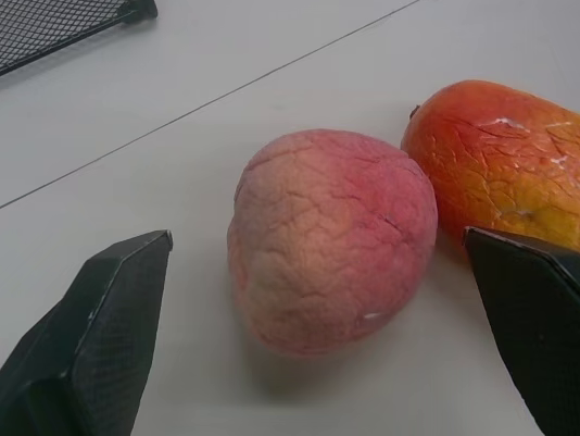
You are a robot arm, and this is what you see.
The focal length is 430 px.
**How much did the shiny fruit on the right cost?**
Can't tell from the photo.

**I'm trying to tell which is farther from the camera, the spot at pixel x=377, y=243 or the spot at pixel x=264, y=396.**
The more distant is the spot at pixel x=264, y=396.

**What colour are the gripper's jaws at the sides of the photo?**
The jaws are black.

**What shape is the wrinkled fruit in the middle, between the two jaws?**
It is roughly round, like a slightly lumpy ball.

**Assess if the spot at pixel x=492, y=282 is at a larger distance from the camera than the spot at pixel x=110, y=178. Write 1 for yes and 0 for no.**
0

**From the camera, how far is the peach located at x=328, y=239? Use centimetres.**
Its depth is about 9.2 cm.

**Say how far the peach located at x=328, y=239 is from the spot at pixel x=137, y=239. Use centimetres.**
About 4.0 cm.

